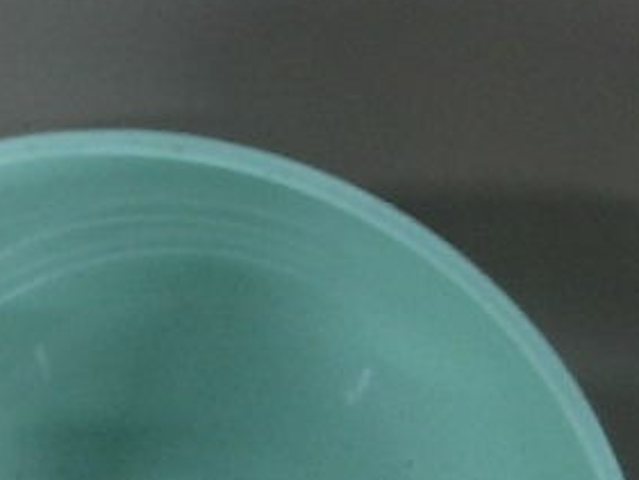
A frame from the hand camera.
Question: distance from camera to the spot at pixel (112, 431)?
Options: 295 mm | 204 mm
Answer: 204 mm

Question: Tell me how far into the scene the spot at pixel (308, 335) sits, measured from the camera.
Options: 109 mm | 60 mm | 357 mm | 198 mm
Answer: 198 mm

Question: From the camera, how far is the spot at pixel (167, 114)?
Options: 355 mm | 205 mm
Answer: 205 mm

